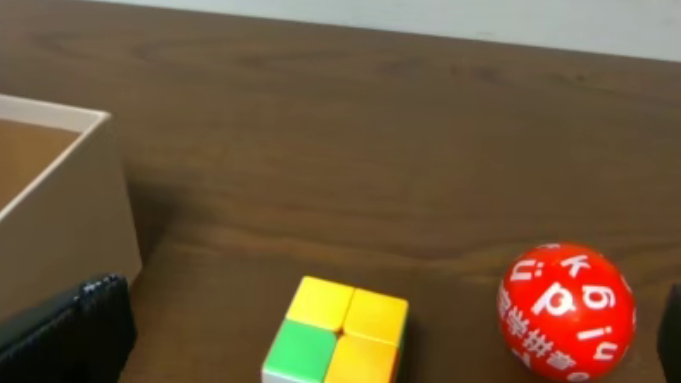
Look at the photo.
Now find how far the colour cube seen at column 330, row 368 is from the red lettered ball seen at column 562, row 295. Reply in plain English.

The distance is about 105 millimeters.

How far into the scene is the colour cube, counting from the camera? Reply in plain English.

I'd estimate 212 millimeters.

Width of the red lettered ball greater than 31 millimeters? Answer yes or no.

yes

What's the z-distance of the red lettered ball from the camera? Reply in plain English.

About 244 millimeters from the camera.

